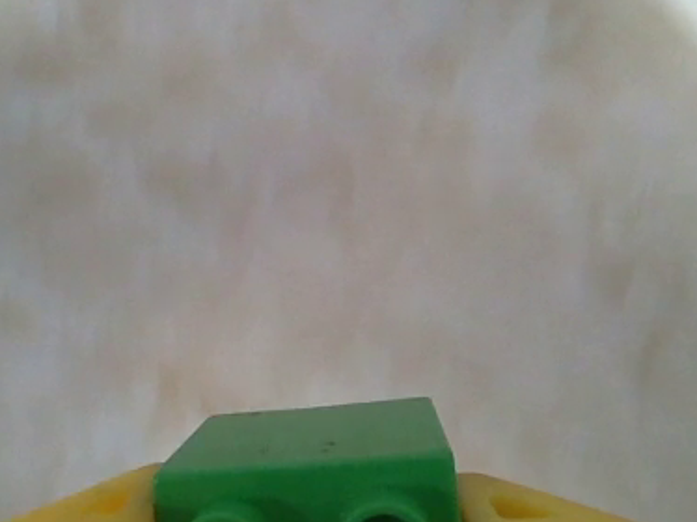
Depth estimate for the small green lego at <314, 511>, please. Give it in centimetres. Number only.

7.9

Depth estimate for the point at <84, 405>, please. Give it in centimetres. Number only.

23.9

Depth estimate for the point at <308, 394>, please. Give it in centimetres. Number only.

23.0

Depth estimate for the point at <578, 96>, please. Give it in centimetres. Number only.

25.4

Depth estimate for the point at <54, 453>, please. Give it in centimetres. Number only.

23.4

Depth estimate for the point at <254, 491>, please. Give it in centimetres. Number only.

7.9

